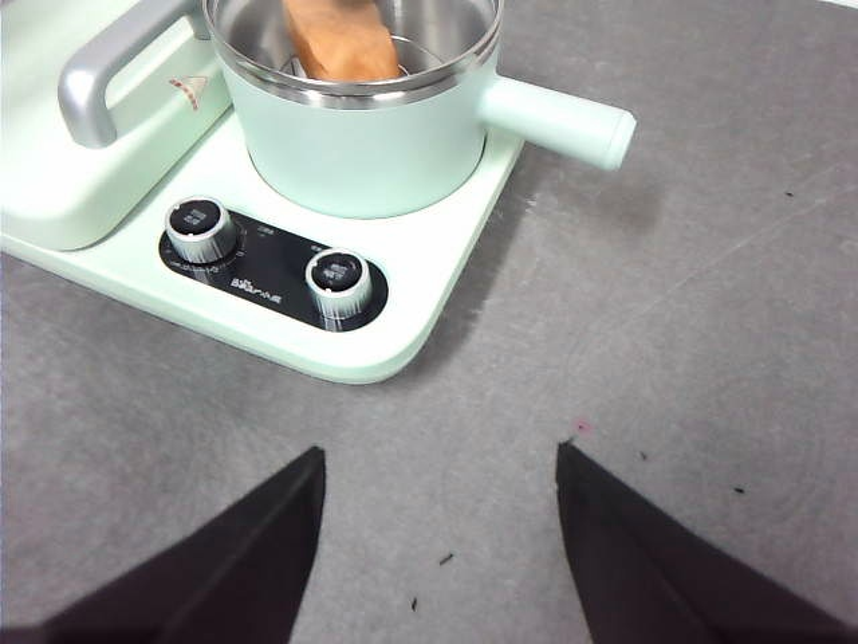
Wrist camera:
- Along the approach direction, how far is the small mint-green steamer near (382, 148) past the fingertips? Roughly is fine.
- 22 cm
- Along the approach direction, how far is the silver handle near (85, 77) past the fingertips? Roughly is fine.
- 23 cm
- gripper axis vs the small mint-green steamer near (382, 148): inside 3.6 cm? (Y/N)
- N
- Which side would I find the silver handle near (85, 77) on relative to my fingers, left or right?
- Left
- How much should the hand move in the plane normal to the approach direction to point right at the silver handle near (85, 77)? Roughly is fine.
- Left: 18 cm / up: 8 cm
